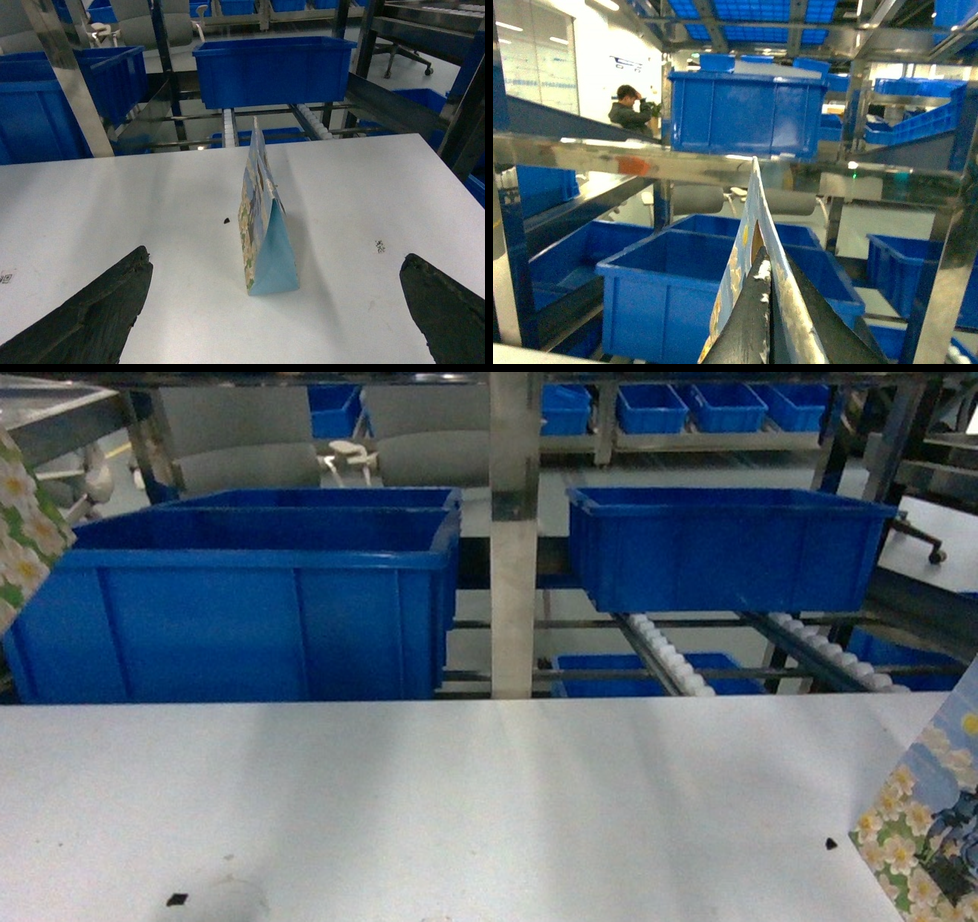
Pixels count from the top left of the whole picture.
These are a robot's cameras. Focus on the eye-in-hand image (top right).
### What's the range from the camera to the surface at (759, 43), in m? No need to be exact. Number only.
0.96

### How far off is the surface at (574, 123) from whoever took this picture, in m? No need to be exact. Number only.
0.67

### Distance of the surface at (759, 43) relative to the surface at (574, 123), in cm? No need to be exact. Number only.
61

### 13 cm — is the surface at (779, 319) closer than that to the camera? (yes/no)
Yes

